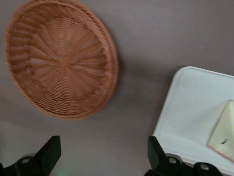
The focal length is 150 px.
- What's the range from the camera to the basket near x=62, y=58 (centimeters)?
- Roughly 38.9 centimeters
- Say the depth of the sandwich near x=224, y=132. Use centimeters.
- Roughly 37.4 centimeters
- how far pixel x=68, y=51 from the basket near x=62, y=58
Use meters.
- Roughly 0.027 meters
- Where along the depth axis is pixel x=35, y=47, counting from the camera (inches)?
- Roughly 15.5 inches
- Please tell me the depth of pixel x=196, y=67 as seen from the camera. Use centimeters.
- Roughly 34.4 centimeters
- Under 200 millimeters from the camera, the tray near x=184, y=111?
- No
